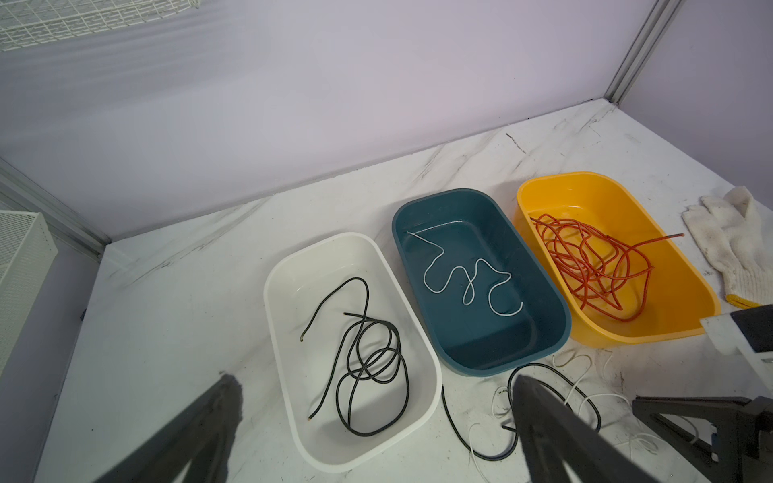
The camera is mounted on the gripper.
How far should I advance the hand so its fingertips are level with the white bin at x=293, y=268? Looks like 0.27 meters.
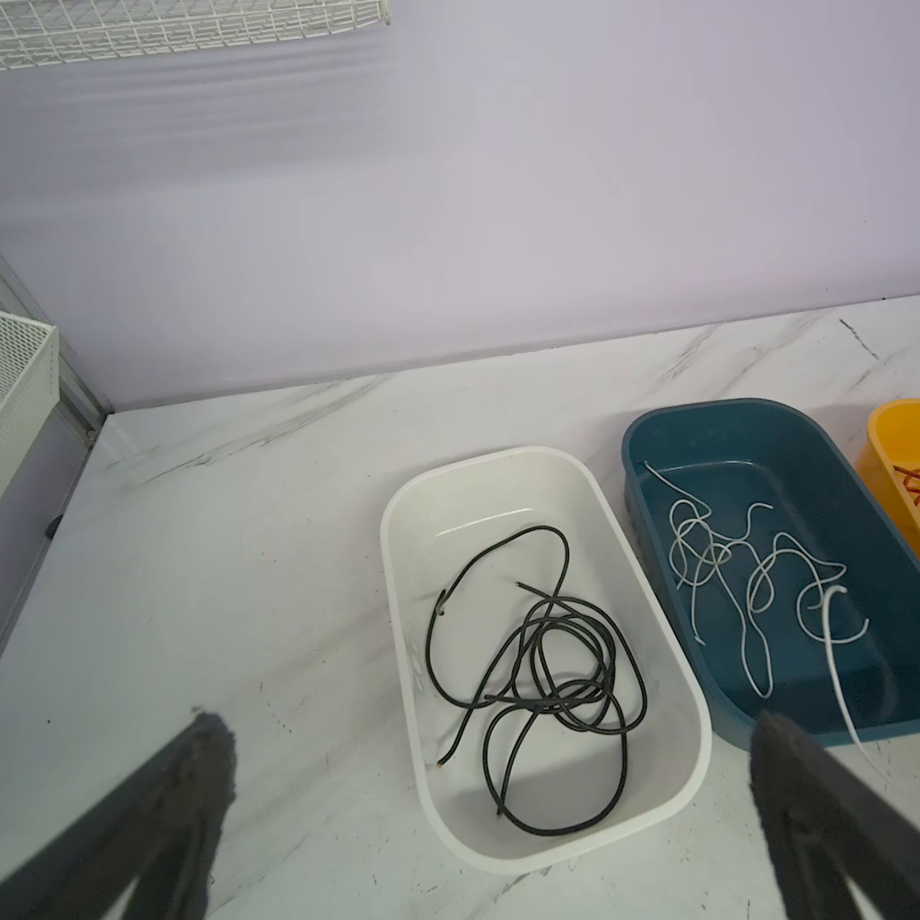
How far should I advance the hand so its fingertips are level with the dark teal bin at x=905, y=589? Looks like 0.20 meters.
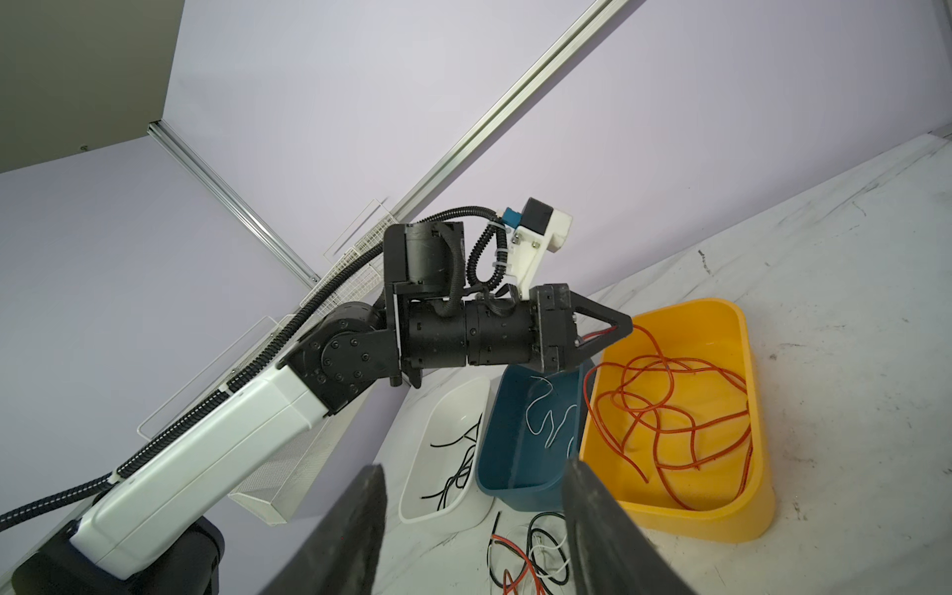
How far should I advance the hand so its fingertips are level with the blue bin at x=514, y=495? Looks like 0.19 meters.
